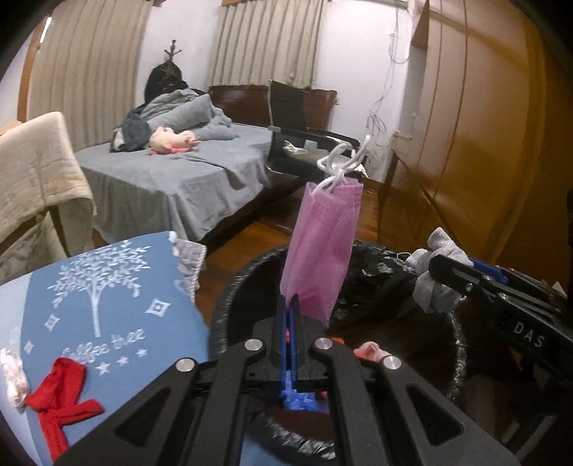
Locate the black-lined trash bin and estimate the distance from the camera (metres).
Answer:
<229, 287>, 0.27 metres
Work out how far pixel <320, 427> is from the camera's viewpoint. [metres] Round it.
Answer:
0.15
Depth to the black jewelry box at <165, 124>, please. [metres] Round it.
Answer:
no black jewelry box in view
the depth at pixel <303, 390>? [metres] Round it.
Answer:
0.07
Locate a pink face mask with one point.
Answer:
<321, 247>
